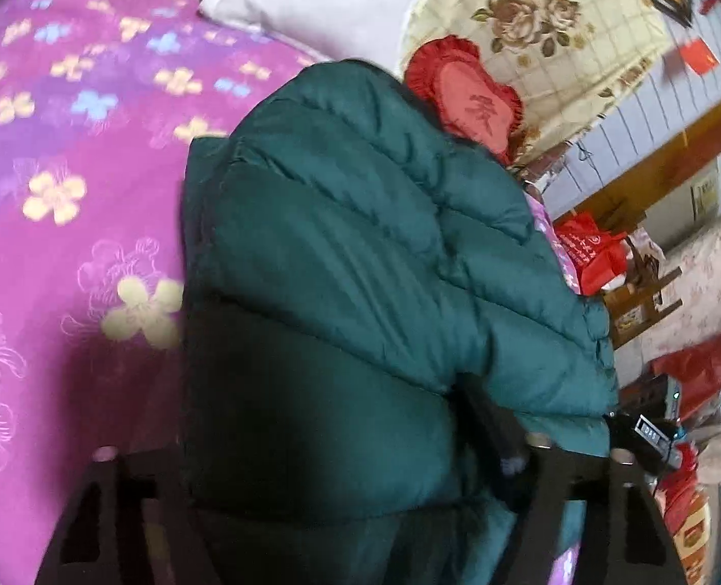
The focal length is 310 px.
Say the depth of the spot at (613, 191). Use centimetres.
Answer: Around 105.4 cm.
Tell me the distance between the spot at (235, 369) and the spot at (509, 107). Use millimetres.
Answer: My estimate is 1088 mm.
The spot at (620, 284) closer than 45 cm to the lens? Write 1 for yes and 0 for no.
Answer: 0
